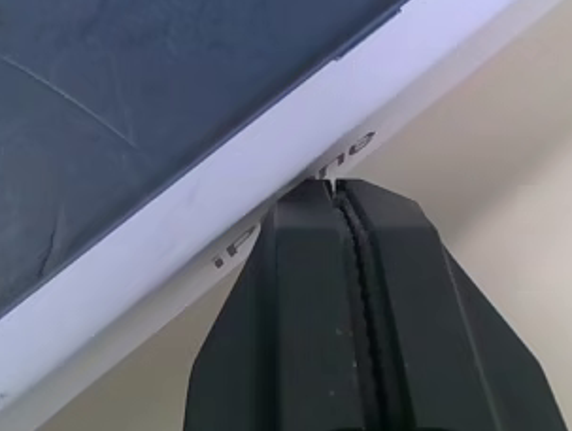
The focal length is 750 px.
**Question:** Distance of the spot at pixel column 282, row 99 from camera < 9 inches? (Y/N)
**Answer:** Y

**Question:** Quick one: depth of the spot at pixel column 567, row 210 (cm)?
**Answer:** I'd estimate 12.5 centimeters.

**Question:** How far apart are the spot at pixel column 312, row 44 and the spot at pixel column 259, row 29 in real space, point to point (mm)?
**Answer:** Looks like 7 millimeters.

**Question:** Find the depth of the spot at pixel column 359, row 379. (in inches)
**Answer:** About 2.5 inches.

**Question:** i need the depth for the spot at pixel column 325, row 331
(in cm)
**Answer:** Around 6.6 centimeters.

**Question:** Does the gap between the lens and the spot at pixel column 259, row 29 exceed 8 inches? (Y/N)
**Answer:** N

